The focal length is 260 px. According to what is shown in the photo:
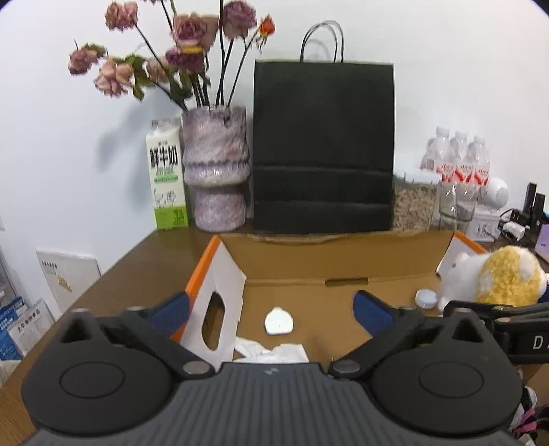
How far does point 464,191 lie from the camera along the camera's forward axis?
45.8 cm

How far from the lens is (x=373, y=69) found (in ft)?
1.178

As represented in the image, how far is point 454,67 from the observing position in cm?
41.0

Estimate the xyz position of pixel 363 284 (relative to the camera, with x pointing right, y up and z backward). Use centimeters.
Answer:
(12.0, -7.2, -31.8)

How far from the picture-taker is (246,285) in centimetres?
32.1

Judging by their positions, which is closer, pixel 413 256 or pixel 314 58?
pixel 413 256

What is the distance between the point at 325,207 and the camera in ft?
1.513

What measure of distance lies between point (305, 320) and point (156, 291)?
0.199 metres

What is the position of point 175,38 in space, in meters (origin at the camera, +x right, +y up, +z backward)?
(-0.145, 0.284, -0.282)

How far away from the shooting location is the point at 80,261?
2.378 feet

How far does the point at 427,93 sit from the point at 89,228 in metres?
1.027

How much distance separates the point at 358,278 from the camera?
0.326m

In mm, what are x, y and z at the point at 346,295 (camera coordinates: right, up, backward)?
(90, -81, -300)

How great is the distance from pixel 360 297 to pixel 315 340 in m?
0.126

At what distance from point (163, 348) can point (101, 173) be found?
732 millimetres

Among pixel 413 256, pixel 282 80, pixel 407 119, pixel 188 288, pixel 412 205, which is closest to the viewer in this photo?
pixel 188 288

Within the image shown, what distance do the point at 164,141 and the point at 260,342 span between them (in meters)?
0.421

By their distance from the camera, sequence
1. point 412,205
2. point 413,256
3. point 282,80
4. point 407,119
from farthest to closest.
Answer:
point 407,119 → point 412,205 → point 282,80 → point 413,256

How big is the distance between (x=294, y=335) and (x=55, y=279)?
1.106m

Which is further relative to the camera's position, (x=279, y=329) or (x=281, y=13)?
(x=281, y=13)

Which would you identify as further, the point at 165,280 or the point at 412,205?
the point at 412,205

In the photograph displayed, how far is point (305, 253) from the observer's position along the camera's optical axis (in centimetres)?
31.2

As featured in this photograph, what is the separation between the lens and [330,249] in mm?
309
